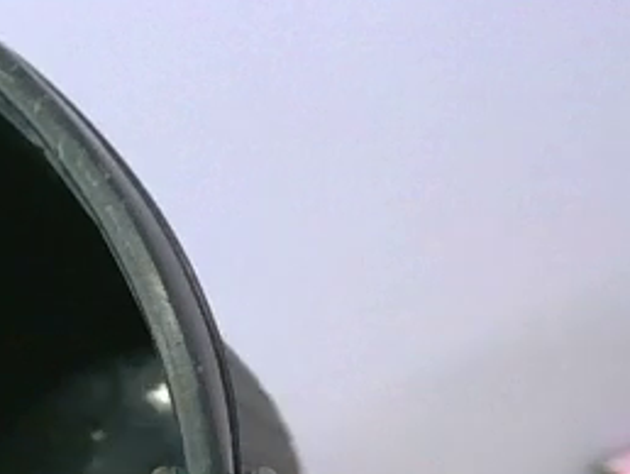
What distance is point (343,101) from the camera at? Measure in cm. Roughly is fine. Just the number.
62
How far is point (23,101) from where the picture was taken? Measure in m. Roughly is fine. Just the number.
0.14
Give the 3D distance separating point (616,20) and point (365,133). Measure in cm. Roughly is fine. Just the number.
16
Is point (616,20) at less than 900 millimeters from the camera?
yes
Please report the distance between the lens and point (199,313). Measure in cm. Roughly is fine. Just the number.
13
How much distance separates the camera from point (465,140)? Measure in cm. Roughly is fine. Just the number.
64
